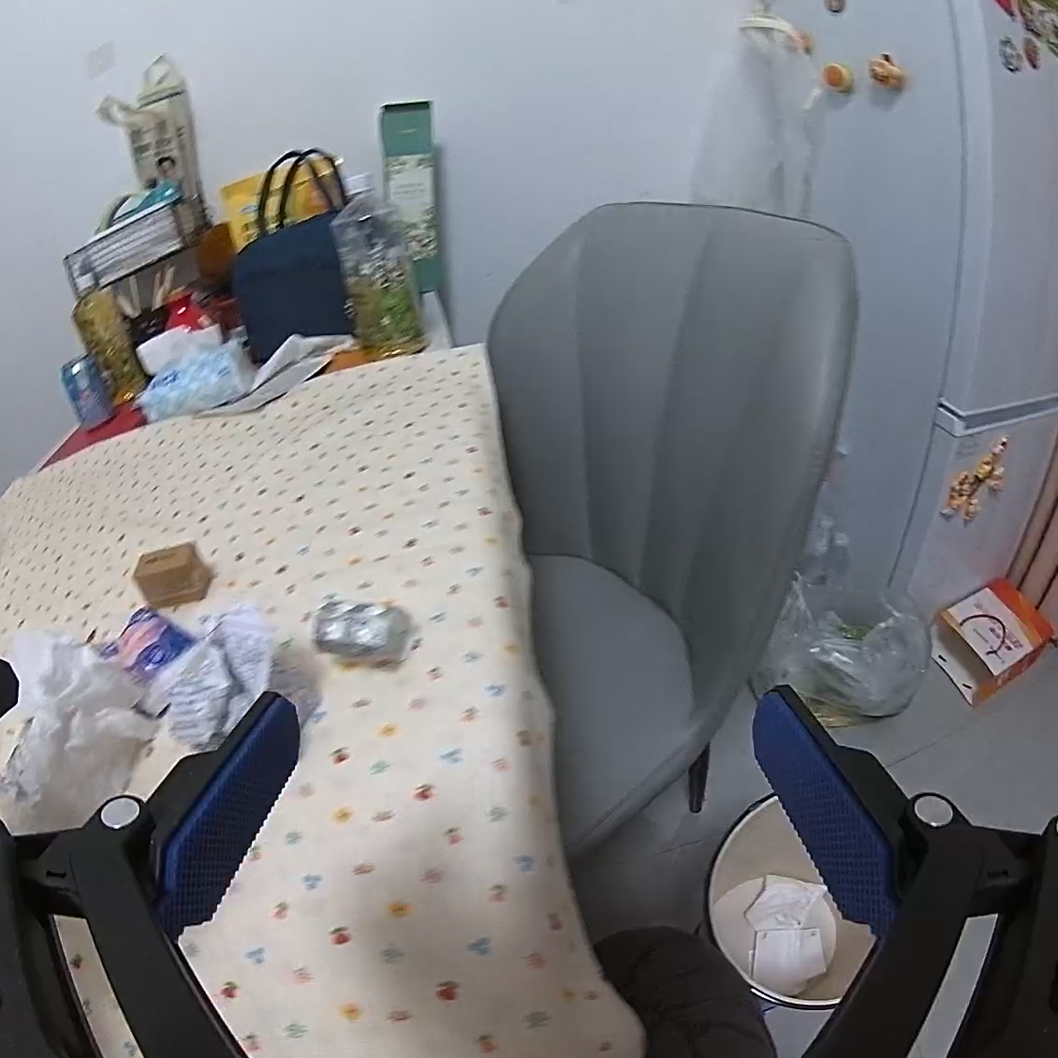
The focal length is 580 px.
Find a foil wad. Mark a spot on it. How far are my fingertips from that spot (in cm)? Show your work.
Where the fingertips would meet: pixel (527, 686), depth ~ 12.9 cm
Foil wad: pixel (362, 631), depth ~ 26.3 cm
Forward = object depth - fingertip depth = 26.3 - 12.9 = 13.4 cm
Right of the fingertips ~ -7.7 cm
Down from the fingertips ~ 1.3 cm
Distance = sqrt(forward**2 + right**2 + down**2) = sqrt(13.4**2 + (-7.7)**2 + 1.3**2) = 15.5 cm
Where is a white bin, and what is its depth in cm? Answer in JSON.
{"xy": [777, 917], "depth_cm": 54.4}
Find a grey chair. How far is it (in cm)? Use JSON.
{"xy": [665, 467], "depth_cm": 63.2}
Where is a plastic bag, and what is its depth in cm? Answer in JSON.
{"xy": [852, 654], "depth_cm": 85.5}
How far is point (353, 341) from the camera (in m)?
0.723
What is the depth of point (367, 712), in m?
0.259
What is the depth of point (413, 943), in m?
0.167
